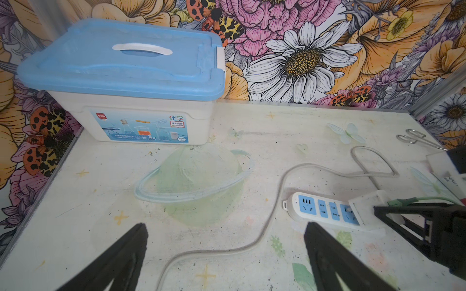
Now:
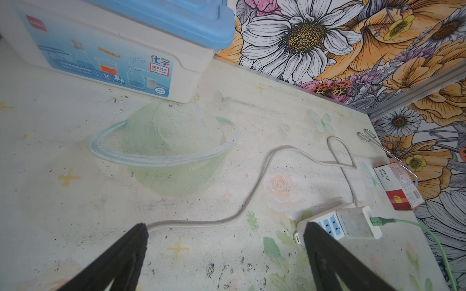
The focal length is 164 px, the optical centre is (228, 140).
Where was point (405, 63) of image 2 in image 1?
[428, 51]
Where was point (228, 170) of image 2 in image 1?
[246, 197]
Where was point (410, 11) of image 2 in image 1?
[403, 8]
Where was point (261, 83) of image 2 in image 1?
[272, 111]
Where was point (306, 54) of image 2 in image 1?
[309, 75]
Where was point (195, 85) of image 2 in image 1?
[207, 128]
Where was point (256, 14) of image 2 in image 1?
[252, 59]
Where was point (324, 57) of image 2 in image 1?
[329, 73]
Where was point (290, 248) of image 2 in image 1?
hidden
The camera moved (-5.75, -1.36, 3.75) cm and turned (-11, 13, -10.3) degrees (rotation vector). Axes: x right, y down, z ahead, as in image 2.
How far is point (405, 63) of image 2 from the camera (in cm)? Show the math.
Match in image 1: (428, 51)
Lens distortion: small, but non-square pixels can throw off triangulation
Depth ≈ 56.7 cm
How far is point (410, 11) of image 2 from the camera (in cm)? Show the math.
Match in image 1: (403, 8)
Lens distortion: small, but non-square pixels can throw off triangulation
Depth ≈ 42.6 cm
